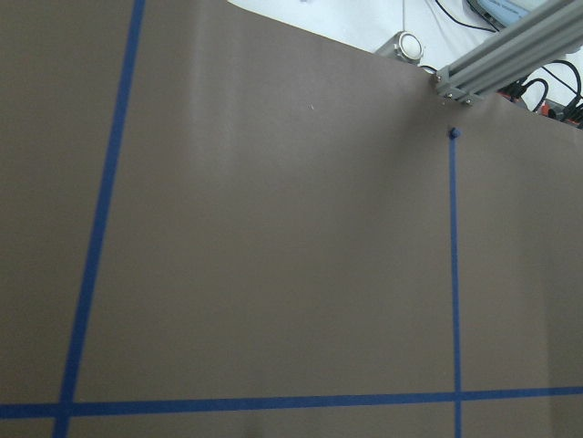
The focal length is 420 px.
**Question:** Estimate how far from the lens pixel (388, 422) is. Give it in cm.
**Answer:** 43.7cm

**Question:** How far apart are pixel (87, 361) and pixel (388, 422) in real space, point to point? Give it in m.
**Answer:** 0.296m

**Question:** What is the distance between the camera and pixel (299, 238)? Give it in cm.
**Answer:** 42.9cm

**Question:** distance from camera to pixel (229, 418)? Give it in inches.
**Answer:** 14.5in

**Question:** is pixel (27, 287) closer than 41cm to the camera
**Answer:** Yep

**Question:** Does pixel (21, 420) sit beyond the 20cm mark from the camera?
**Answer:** Yep

